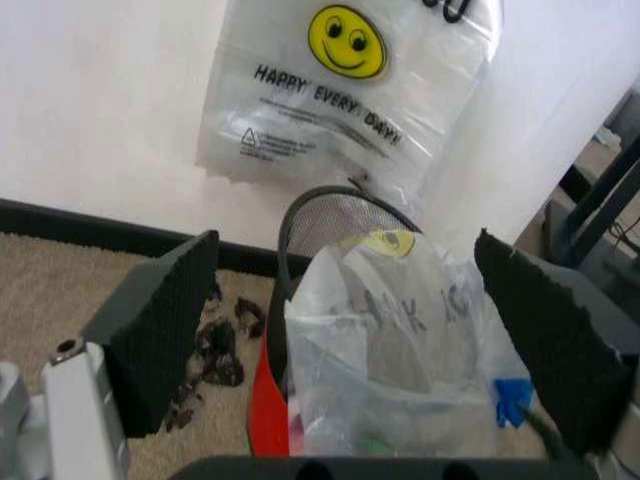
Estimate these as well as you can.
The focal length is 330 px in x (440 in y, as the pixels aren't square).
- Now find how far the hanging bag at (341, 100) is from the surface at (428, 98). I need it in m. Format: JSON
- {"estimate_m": 0.115}
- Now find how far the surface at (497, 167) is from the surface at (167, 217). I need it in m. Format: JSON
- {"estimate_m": 0.602}
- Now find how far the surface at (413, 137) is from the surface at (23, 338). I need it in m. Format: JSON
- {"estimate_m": 0.570}
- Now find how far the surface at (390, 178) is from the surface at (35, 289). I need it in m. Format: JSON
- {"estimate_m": 0.541}
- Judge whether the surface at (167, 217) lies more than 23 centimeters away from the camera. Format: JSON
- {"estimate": true}
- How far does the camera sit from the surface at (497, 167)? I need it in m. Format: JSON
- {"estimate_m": 0.613}
